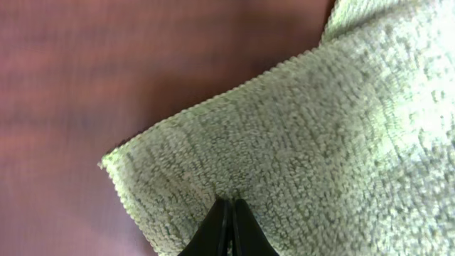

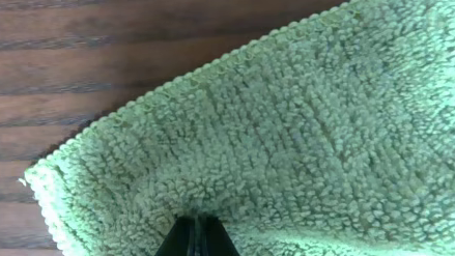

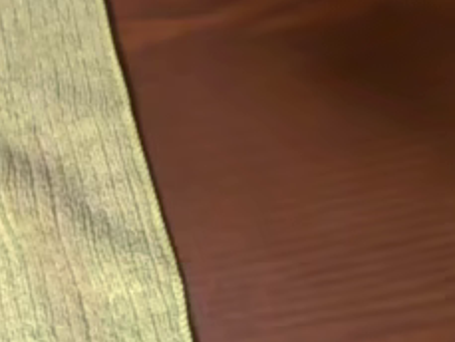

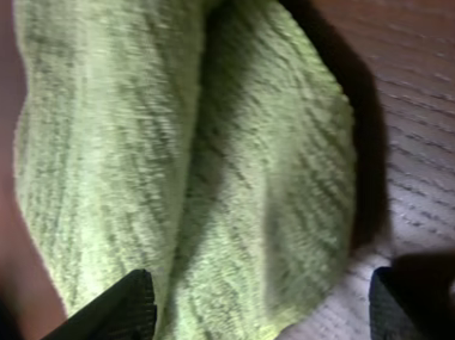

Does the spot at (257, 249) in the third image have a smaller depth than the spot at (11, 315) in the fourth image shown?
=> yes
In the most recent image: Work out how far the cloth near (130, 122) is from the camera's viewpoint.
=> 4.1 in
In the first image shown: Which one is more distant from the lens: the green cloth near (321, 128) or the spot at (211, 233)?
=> the green cloth near (321, 128)
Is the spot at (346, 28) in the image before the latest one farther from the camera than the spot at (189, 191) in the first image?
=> yes
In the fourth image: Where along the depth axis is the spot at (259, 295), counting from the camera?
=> 4.4 in
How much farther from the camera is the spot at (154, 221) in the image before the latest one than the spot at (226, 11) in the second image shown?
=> 8.2 in
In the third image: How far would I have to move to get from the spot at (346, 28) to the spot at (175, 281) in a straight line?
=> 5.7 in
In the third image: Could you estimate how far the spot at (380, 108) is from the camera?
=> 12.0 in
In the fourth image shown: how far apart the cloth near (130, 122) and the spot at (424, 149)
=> 2.8 in
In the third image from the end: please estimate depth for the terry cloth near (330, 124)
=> 3.5 in
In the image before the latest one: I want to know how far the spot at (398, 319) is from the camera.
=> 11.4 in
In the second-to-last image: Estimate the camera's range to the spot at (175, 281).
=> 11.5 in
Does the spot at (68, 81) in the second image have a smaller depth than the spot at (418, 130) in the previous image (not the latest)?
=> yes
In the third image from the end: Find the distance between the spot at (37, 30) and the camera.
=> 3.5 in
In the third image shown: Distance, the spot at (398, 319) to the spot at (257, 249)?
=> 2.7 in
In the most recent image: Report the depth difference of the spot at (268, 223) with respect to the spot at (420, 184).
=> 0.9 in
